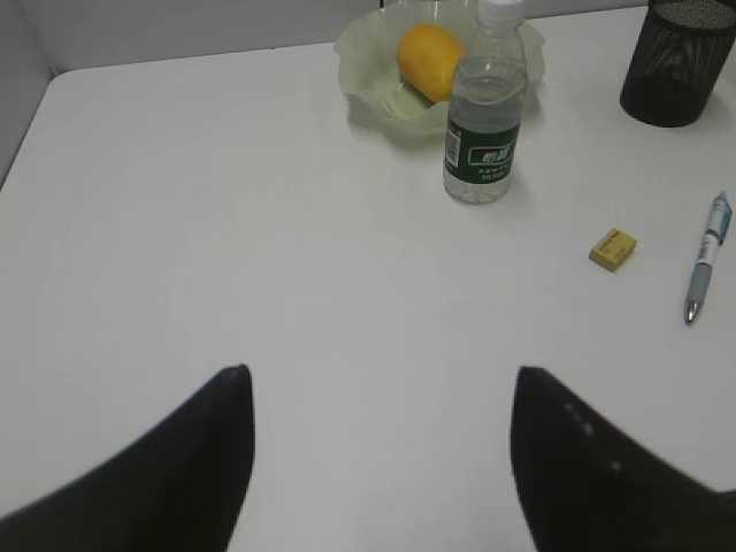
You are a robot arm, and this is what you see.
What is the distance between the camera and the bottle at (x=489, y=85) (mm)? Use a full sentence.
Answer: The bottle at (x=489, y=85) lies at roughly 417 mm from the camera.
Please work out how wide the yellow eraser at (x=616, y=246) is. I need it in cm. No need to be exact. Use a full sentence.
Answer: The real-world width of the yellow eraser at (x=616, y=246) is close to 2 cm.
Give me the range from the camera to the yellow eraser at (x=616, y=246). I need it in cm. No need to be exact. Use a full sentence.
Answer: The range from the camera to the yellow eraser at (x=616, y=246) is 44 cm.
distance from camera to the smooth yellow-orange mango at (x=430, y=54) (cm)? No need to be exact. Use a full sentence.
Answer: The smooth yellow-orange mango at (x=430, y=54) appears at a camera distance of 56 cm.
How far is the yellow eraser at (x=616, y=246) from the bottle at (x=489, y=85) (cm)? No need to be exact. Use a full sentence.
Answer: The Euclidean distance from the yellow eraser at (x=616, y=246) to the bottle at (x=489, y=85) measures 16 cm.
